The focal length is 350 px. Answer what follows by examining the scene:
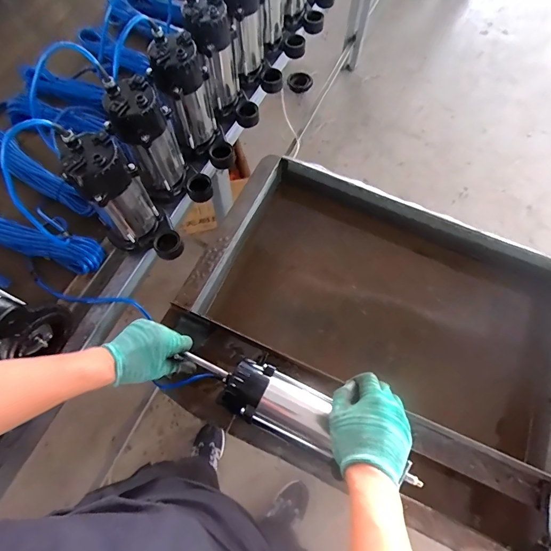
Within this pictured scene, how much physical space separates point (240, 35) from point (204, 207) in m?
0.847

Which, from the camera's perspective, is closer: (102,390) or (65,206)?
(65,206)

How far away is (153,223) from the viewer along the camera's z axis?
739 millimetres

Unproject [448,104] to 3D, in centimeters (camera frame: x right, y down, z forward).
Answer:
(97.6, -96.4, 199.7)

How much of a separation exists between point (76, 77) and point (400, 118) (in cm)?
171.1

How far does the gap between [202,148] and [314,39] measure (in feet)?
6.061

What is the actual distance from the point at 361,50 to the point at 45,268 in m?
2.239

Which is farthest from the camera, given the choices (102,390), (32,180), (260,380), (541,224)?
(541,224)

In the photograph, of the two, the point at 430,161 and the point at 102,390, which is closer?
the point at 102,390

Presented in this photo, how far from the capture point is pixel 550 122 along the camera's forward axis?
207.5cm

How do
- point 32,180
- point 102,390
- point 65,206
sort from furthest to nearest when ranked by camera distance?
point 102,390 > point 65,206 > point 32,180

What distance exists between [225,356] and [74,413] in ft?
3.234

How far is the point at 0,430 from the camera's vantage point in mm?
437

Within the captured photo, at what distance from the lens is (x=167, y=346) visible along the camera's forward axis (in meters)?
0.571

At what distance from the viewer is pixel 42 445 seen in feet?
4.199

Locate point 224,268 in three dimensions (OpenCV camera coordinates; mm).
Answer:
(-112, -15, 782)

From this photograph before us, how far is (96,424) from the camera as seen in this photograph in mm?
1349

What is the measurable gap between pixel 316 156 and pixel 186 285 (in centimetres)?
134.9

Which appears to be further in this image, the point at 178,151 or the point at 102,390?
the point at 102,390

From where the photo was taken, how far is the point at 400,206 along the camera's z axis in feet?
2.716

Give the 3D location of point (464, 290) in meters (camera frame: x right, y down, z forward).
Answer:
(0.486, 0.038, 0.912)

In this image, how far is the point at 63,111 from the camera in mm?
831

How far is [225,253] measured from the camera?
29.65 inches
